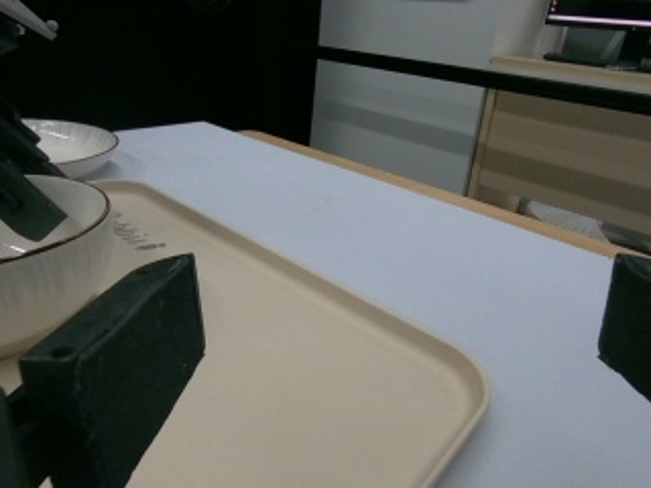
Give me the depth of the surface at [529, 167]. 135.0 centimeters
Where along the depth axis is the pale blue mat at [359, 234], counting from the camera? 37.7 centimeters
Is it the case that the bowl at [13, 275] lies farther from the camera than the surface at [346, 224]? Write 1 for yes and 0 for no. 0
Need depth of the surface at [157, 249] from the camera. 32.9 centimeters
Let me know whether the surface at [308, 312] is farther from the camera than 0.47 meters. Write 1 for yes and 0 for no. 0
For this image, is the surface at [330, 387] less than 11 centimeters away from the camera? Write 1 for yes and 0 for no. 0
